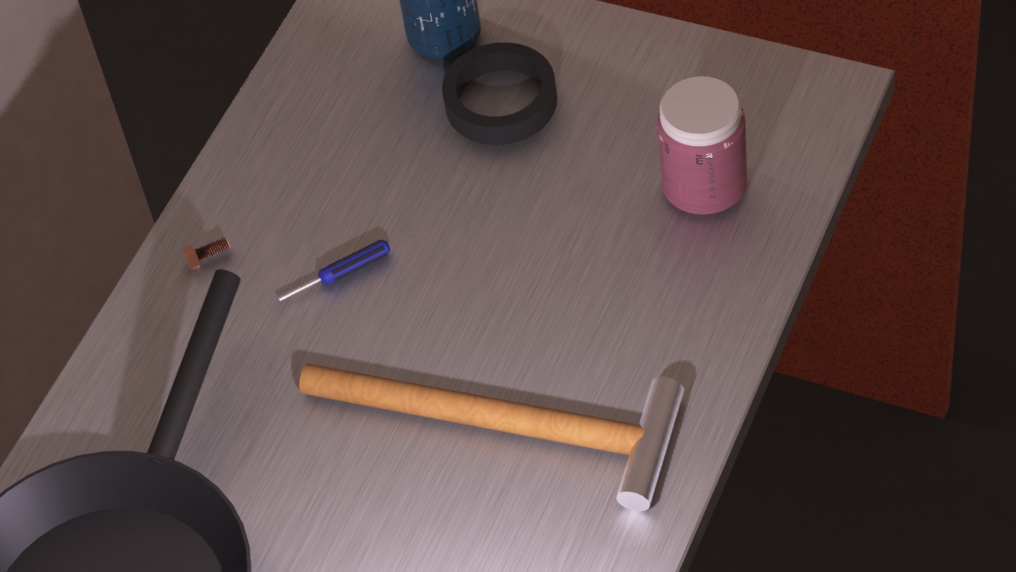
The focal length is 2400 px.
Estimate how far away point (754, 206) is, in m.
2.028
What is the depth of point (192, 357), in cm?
191.4
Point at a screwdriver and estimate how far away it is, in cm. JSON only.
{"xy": [347, 265], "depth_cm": 201.6}
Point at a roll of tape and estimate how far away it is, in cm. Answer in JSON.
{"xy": [506, 124], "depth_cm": 208.0}
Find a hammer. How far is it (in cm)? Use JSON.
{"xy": [523, 419], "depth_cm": 189.0}
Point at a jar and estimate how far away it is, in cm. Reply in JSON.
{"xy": [702, 145], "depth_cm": 195.6}
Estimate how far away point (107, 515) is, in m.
1.898
